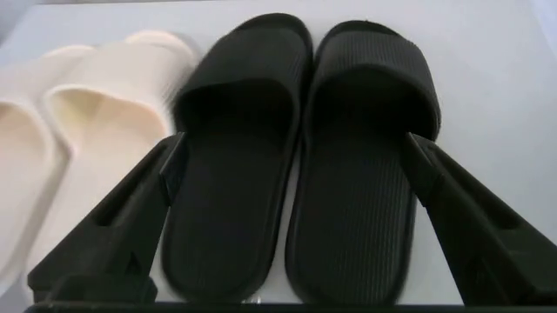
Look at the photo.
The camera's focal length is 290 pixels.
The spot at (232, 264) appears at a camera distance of 21.1cm.
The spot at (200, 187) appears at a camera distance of 23.9cm.
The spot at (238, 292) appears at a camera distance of 20.1cm.
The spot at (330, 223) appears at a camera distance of 20.9cm.
